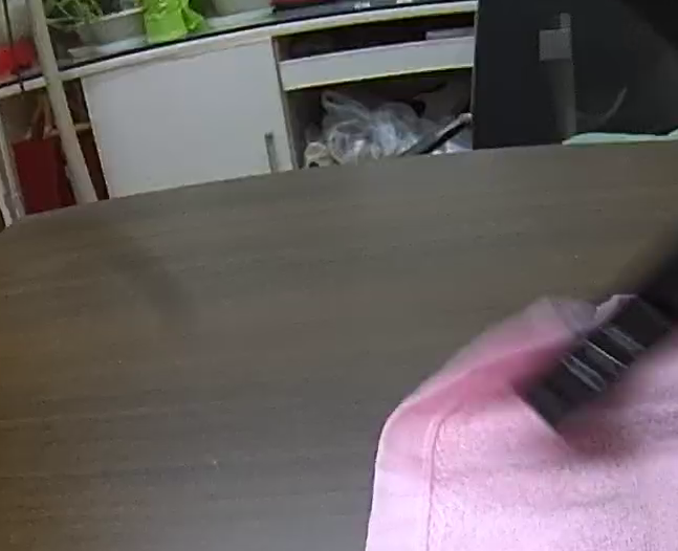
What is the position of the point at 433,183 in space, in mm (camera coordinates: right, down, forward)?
(63, -63, 530)

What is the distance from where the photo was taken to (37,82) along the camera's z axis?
61.47 inches

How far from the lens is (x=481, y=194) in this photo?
49.8cm

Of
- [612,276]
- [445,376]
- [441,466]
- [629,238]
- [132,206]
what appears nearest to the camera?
[441,466]

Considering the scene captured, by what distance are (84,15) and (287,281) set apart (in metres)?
1.461

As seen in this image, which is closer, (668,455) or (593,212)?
(668,455)

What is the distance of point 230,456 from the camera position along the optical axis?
0.890 ft

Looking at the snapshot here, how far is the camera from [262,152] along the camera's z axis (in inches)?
62.31

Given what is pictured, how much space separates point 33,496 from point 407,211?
293 millimetres

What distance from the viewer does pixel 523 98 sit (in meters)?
1.184

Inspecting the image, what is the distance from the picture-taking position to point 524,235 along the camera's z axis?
1.386ft

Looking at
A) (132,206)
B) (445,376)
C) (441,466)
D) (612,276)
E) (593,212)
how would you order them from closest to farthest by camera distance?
(441,466) < (445,376) < (612,276) < (593,212) < (132,206)

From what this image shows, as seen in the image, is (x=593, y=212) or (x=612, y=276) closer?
(x=612, y=276)

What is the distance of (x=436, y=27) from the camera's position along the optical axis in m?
1.561

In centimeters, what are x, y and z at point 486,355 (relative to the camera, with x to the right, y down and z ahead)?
(5.6, 3.0, 29.3)

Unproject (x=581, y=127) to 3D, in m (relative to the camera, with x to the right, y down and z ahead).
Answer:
(0.368, -0.239, 1.164)

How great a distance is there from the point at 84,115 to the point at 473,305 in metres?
1.430

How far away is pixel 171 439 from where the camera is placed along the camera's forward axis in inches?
11.31

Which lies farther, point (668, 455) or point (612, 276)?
point (612, 276)

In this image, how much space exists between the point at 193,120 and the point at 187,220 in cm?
108.5

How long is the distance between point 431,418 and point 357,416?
0.030m

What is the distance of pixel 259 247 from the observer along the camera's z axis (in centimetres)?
46.4

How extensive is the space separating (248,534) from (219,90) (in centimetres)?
141.1
